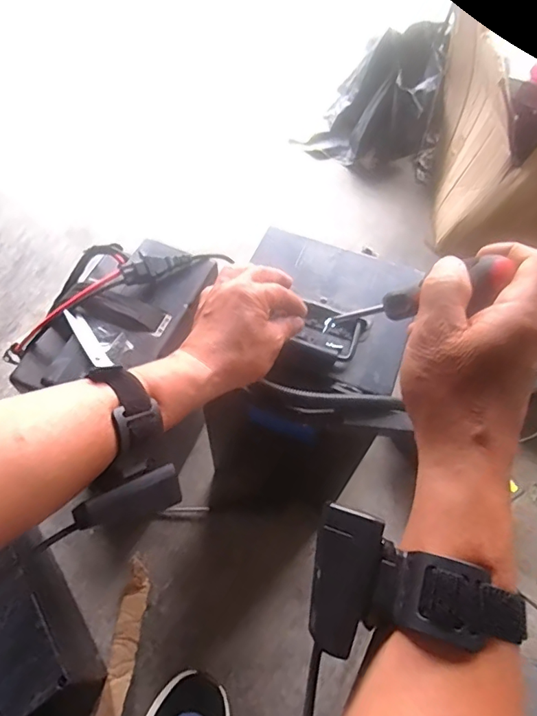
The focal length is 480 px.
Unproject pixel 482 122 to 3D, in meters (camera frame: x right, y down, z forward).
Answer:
(0.386, -0.425, 0.873)

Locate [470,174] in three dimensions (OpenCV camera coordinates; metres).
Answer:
(0.381, -0.345, 0.912)

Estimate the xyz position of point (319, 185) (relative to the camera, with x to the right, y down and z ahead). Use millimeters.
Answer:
(116, -391, 1097)

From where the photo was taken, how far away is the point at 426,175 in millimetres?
1101

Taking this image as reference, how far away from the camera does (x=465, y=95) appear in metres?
0.915

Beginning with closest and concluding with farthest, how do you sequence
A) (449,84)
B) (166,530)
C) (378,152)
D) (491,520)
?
(491,520), (166,530), (449,84), (378,152)

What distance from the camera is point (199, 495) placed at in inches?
29.38

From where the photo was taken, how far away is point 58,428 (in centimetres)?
28.8

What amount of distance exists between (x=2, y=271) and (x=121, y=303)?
0.555m

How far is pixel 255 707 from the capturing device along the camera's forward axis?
0.611 metres

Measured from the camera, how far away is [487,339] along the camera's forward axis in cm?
25.2

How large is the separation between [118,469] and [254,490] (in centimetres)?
41.9

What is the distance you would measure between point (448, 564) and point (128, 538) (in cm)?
58.1

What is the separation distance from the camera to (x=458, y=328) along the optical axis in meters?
0.262

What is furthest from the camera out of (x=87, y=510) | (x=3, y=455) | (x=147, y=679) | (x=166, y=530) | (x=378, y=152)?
(x=378, y=152)

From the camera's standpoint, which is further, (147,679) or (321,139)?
(321,139)

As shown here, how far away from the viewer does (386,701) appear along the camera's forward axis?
0.717 ft

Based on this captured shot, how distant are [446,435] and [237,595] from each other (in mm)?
525

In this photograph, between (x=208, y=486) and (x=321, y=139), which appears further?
(x=321, y=139)

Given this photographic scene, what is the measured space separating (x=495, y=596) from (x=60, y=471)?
9.38 inches

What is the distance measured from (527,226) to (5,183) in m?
1.078

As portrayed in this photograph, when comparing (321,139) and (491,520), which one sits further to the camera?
(321,139)

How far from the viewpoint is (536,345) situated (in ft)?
0.817
